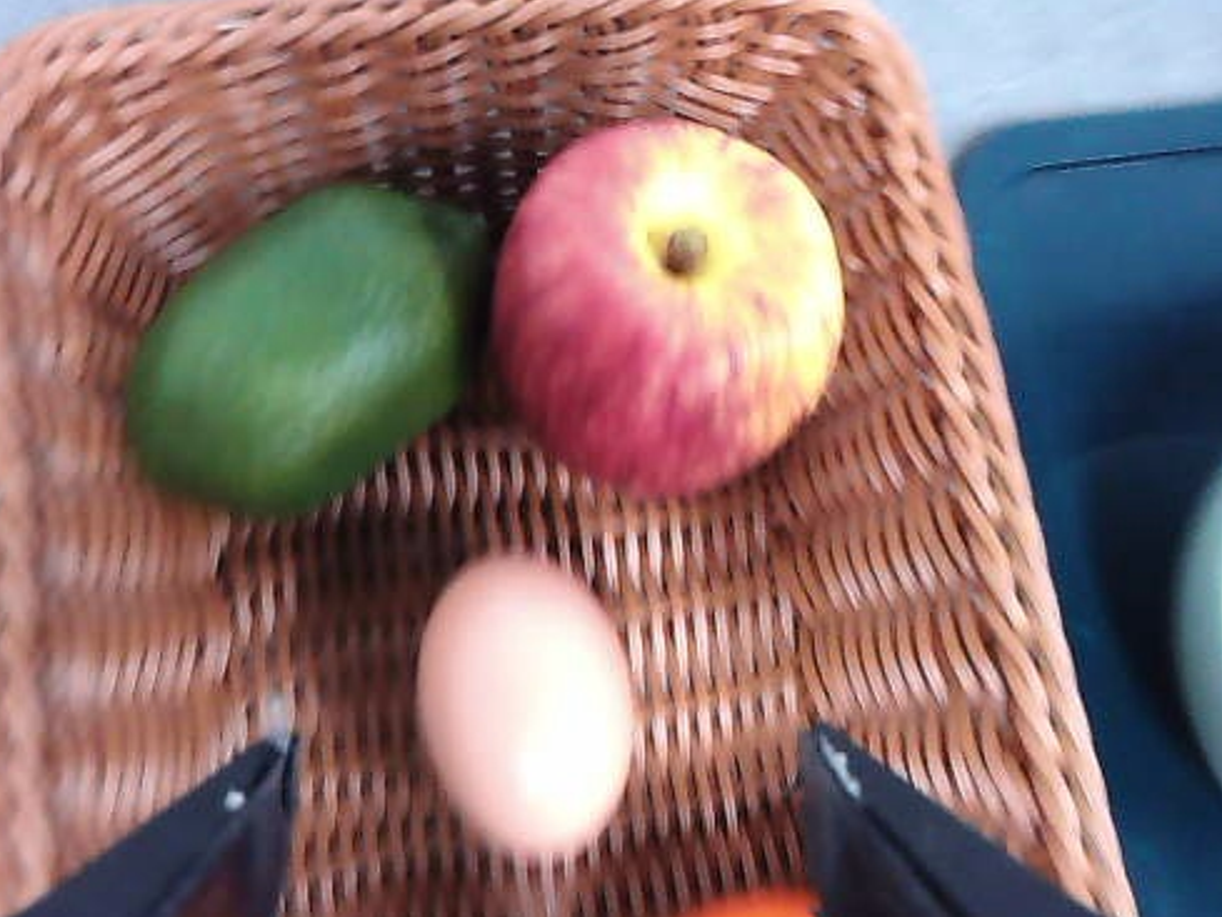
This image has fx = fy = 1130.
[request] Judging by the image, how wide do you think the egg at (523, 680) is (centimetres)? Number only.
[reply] 4.3
